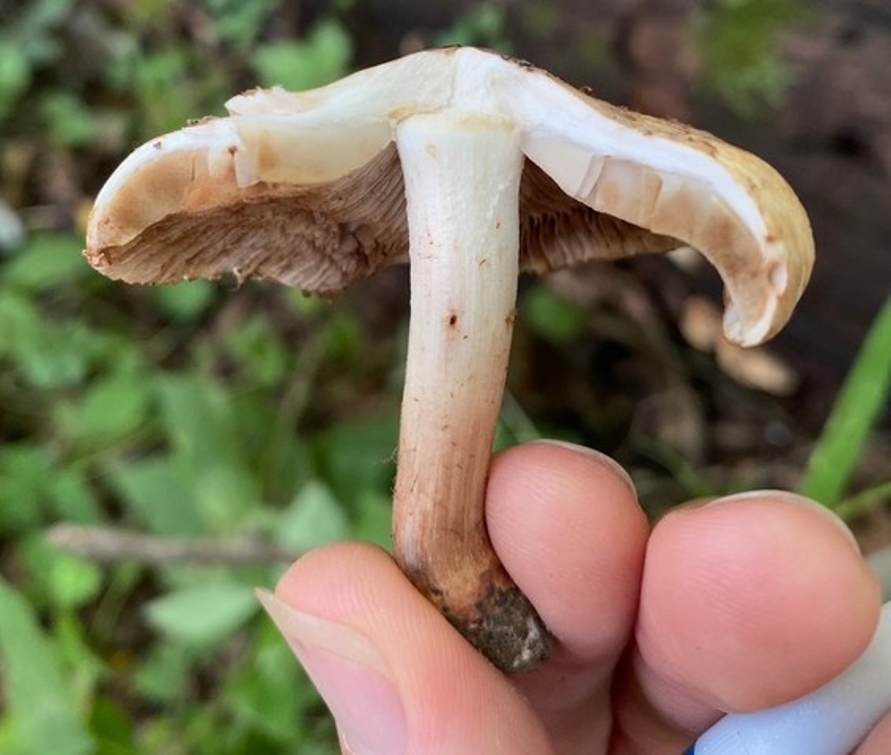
Q: When you look at this photo, can you tell me which of the two, the spot at pixel (10, 631) or the spot at pixel (477, 156), is positioned farther away from the camera that took it?
A: the spot at pixel (10, 631)
Q: What distance is the mushroom from the camera at? A rough figure will do. Write numbers in words.
A: fourteen centimetres
Q: Compute the depth of the spot at pixel (589, 579) in camera coordinates. A rough figure will do. Write numbers in words.
A: fifteen centimetres
Q: Looking at this photo, what's the depth of the spot at pixel (430, 244)? A rough figure will do. Write numbers in words.
A: fourteen centimetres
Q: Report the point-to-point distance between the spot at pixel (477, 156) and the spot at pixel (589, 579). A rough figure will do. Write numbers in words.
A: four centimetres
Q: What is the Euclidean distance between the spot at pixel (430, 244) and the spot at pixel (10, 631)? A rough figure will do. Write numbers in words.
A: seven centimetres
